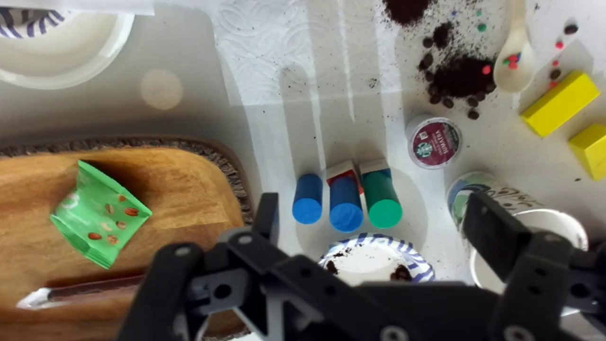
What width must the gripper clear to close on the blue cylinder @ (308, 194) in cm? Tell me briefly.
It measures about 2.6cm.
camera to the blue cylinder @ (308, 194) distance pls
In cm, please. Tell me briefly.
33.2cm.
